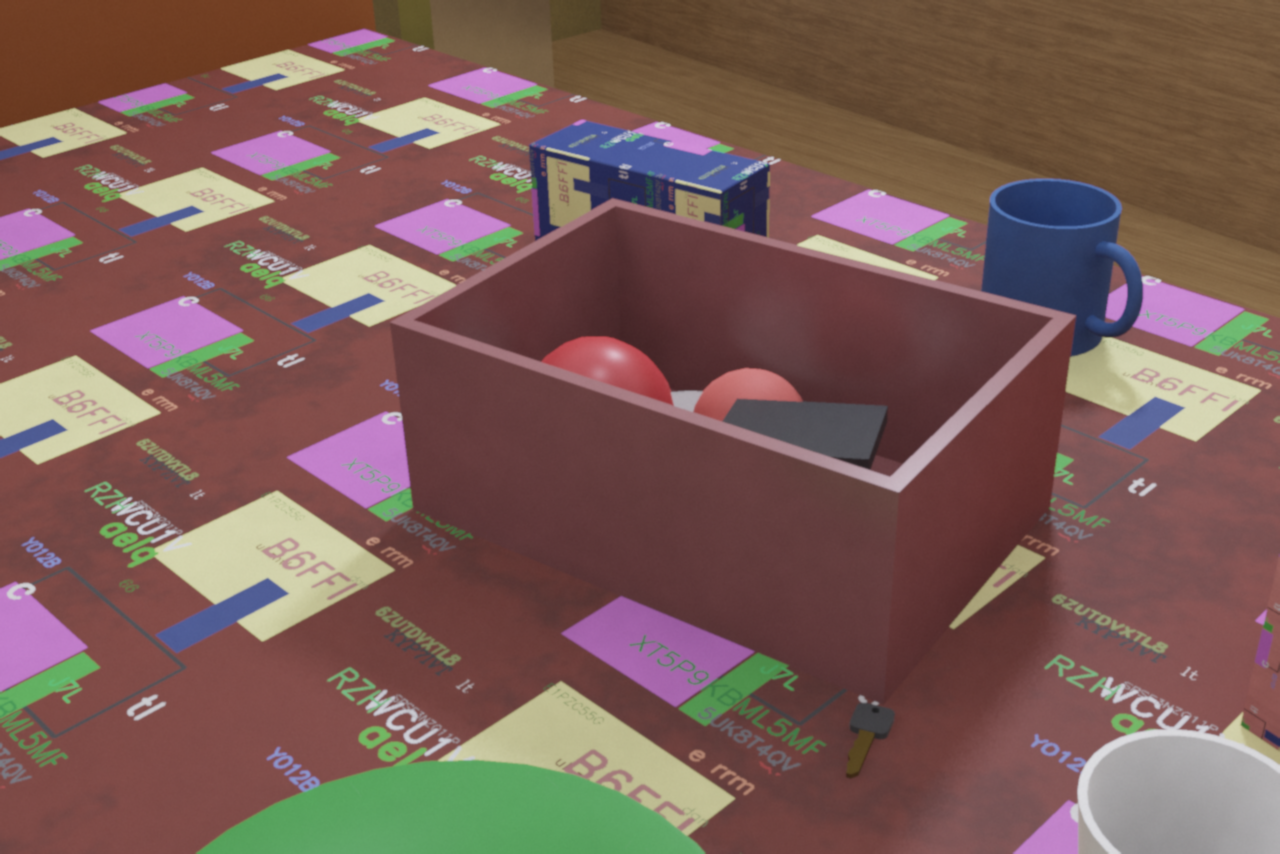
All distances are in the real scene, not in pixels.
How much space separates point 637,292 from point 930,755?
1.247 feet

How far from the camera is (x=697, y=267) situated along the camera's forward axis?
0.925 m

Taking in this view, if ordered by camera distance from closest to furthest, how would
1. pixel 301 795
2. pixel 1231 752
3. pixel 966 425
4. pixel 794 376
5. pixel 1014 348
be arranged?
pixel 1231 752 → pixel 301 795 → pixel 966 425 → pixel 1014 348 → pixel 794 376

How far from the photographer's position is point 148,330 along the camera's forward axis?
1.079 meters

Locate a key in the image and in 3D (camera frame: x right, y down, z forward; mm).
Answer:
(867, 729), at (104, 139, 703)

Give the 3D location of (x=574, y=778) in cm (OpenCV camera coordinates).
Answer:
(-2.8, 15.3, 66.5)

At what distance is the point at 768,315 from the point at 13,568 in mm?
448

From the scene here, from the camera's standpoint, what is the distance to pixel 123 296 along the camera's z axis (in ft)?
3.698

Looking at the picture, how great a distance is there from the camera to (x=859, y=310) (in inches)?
34.20

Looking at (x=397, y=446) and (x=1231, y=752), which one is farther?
(x=397, y=446)

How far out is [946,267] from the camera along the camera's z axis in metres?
1.134

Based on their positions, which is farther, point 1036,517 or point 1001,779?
point 1036,517

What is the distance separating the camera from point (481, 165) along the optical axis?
1.336m

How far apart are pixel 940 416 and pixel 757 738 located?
9.81 inches

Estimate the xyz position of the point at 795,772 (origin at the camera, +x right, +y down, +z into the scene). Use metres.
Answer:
(0.070, 0.155, 0.686)

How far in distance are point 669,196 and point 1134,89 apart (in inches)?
102.12

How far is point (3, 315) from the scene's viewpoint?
1105 millimetres

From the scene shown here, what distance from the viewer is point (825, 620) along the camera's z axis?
0.721 meters
